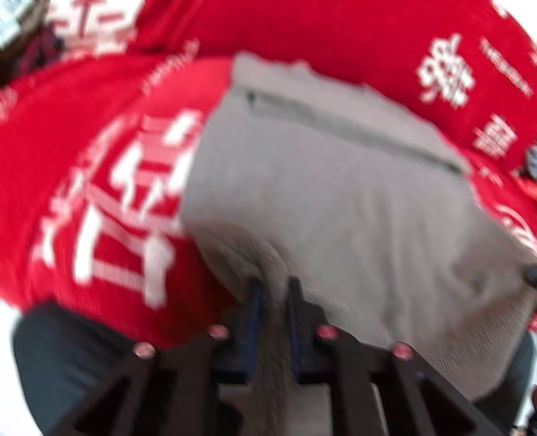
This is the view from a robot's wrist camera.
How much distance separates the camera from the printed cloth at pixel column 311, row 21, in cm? 35.9 cm
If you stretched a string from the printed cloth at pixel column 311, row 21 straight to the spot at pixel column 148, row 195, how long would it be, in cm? 44.9 cm
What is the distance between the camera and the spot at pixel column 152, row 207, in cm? 18.6 cm
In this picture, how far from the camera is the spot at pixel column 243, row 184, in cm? 20.9 cm
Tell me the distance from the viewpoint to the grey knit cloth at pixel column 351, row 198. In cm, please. 22.9 cm
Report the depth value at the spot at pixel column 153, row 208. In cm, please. 18.5 cm
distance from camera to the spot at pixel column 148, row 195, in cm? 19.0 cm
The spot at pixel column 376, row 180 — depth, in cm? 25.1 cm
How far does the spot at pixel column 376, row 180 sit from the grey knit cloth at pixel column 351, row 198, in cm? 5.1 cm
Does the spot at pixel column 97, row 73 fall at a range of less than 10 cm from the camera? no
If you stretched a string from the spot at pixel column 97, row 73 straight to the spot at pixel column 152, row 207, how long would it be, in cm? 36.1 cm
